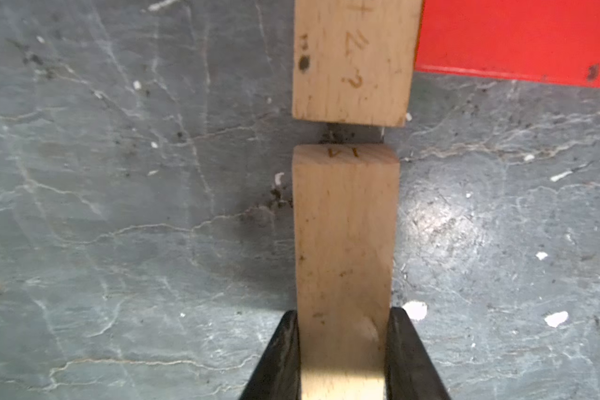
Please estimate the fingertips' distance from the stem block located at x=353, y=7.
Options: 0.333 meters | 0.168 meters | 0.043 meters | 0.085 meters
0.085 meters

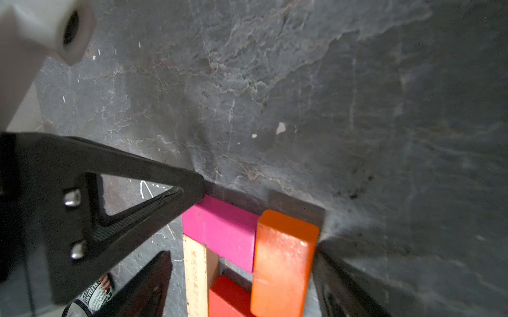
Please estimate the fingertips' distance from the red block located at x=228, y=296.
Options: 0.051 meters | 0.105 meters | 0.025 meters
0.051 meters

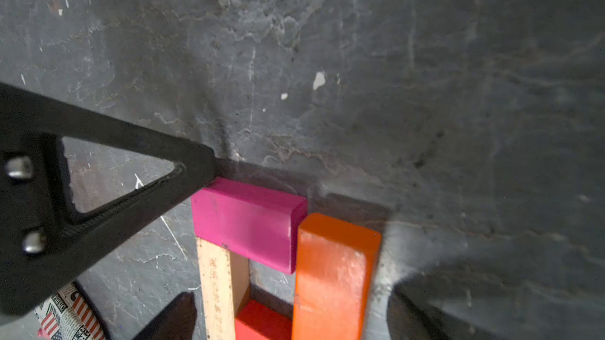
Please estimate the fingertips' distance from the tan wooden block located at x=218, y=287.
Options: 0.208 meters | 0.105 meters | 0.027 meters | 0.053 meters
0.053 meters

